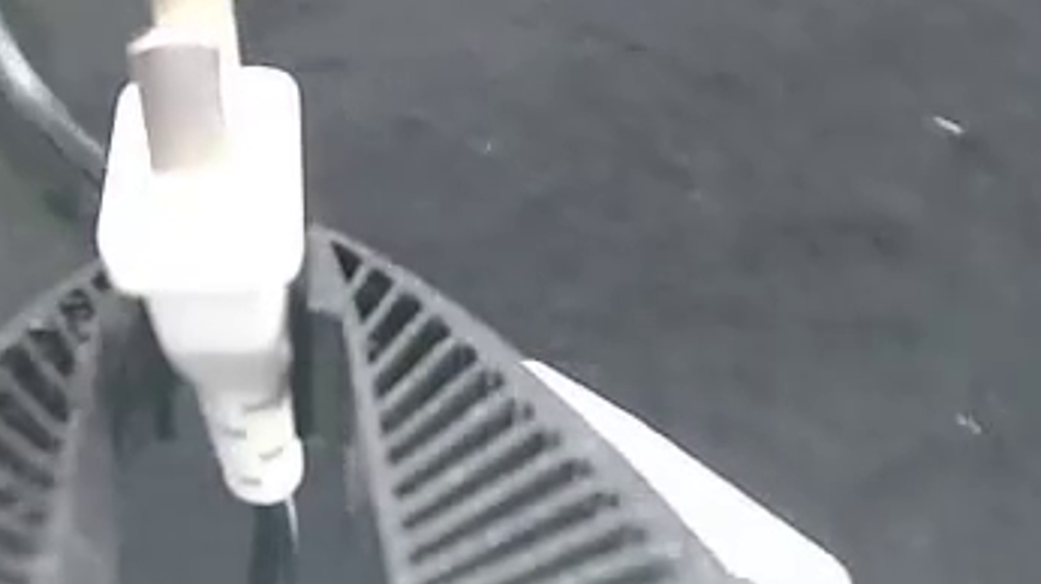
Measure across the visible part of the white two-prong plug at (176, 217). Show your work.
Actual size ≈ 1.7 cm
Edge pixels: (100, 216), (305, 219)
Apparent size = √((305 - 100)² + (219 - 216)²) = 205 px
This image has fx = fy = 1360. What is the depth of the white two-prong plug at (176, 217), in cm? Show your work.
Depth = focal length × actual size / apparent size = 1360 × 1.7 / 205 = 11.3 cm
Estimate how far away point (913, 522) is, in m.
0.187
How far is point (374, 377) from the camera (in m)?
0.109
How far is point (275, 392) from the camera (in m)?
0.129
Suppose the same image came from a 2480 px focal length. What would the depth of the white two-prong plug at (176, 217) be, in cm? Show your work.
Depth = focal length × actual size / apparent size = 2480 × 1.7 / 205 = 20.6 cm
